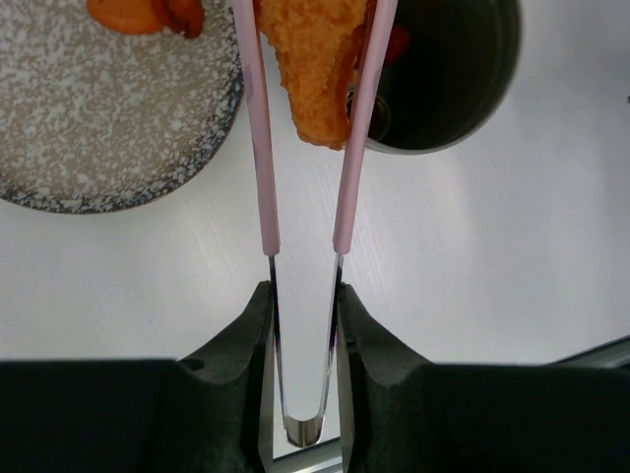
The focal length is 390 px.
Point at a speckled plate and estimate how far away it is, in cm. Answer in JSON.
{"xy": [112, 117], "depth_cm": 31.1}
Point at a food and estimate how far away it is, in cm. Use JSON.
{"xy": [130, 17], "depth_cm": 27.5}
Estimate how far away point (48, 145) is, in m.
0.310
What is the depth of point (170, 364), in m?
0.037
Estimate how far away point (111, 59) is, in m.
0.300
